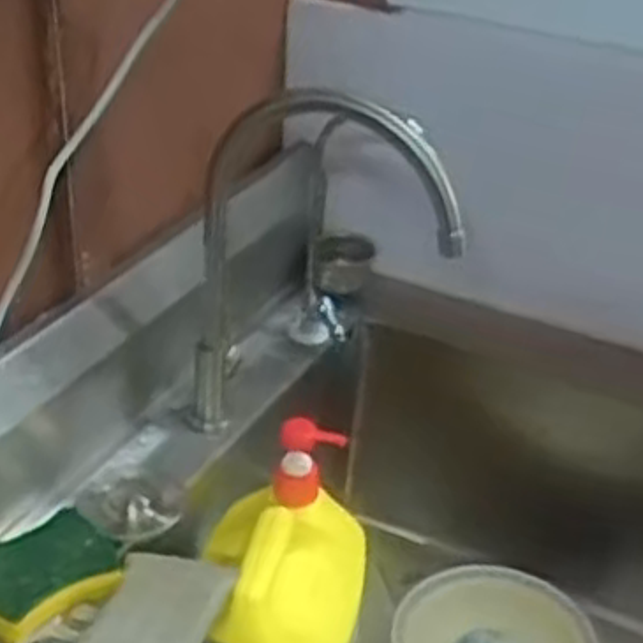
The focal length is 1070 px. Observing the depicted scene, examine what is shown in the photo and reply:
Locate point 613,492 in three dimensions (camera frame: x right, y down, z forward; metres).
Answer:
(0.303, 0.178, 1.114)

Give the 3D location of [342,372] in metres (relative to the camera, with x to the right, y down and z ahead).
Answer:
(0.023, 0.056, 1.177)

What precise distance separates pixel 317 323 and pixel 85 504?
0.335 meters

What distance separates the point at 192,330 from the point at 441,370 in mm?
286

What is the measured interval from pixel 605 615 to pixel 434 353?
32.9cm

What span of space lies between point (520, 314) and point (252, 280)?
0.280m

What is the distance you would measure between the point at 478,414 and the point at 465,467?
76mm

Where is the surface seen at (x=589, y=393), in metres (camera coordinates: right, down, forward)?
(0.256, 0.069, 1.030)

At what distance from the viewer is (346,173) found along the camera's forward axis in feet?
3.739

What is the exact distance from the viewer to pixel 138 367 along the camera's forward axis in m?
0.960

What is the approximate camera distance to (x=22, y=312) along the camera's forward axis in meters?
0.854

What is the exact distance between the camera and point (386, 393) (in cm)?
115.6

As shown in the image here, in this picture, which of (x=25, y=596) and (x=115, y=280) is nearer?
(x=25, y=596)

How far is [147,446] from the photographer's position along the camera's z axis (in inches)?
36.13

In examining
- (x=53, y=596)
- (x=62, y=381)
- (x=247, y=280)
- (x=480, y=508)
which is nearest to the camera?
(x=53, y=596)

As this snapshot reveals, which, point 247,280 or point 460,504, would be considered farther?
point 460,504

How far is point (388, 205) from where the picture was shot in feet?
3.785

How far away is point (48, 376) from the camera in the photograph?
2.650ft

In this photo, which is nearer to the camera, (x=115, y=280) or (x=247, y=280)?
(x=115, y=280)

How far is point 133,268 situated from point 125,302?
1.59 inches

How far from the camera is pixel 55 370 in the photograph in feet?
2.672

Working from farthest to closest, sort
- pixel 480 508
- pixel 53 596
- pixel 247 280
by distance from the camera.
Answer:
pixel 480 508
pixel 247 280
pixel 53 596

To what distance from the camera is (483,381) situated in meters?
1.083
